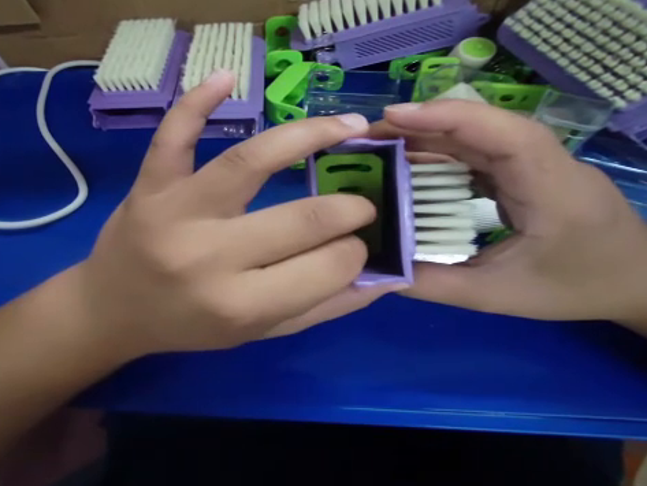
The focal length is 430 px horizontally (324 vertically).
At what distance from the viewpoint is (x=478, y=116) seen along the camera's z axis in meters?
0.144

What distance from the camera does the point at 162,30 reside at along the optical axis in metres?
0.325

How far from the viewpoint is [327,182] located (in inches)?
7.24

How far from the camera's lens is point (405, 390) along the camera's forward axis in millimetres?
247

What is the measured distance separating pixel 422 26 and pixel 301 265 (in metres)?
0.311

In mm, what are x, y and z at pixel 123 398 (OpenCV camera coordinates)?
(-96, 98, 206)

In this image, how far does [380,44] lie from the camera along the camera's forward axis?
345 millimetres

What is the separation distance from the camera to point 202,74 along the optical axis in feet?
0.973

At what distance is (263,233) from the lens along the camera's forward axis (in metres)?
0.134

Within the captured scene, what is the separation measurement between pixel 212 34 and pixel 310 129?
270 mm

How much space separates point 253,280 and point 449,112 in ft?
0.307

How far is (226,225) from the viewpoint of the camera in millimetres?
133

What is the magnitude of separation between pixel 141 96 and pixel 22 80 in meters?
0.193

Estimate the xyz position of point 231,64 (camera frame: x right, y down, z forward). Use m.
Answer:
(-0.070, -0.182, 0.309)

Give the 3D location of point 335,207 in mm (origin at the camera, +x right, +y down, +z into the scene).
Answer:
(3, -16, 149)

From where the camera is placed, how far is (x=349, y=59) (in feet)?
1.156
